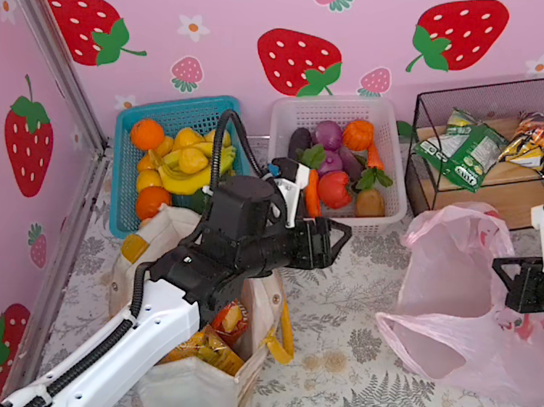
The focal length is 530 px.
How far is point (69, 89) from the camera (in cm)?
112.4
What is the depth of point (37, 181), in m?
1.032
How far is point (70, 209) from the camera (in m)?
1.173
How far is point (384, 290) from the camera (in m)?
0.998
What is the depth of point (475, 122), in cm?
98.8
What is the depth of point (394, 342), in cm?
72.1
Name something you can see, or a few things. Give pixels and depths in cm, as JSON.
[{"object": "orange toy pumpkin", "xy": [359, 135], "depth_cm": 116.7}, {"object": "yellow toy lemon", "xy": [192, 161], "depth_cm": 109.5}, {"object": "orange toy tangerine", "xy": [148, 135], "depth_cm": 114.8}, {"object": "green snack packet", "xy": [466, 153], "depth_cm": 93.6}]
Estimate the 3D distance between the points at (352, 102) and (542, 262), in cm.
62.5
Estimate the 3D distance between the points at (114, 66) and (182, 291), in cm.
74.6
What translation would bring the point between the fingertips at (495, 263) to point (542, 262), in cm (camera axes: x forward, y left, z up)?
-9.9, -2.9, 1.5
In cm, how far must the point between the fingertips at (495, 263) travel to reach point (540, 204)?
12.2
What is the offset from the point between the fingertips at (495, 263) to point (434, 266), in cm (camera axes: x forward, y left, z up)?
16.7, 5.5, -2.8
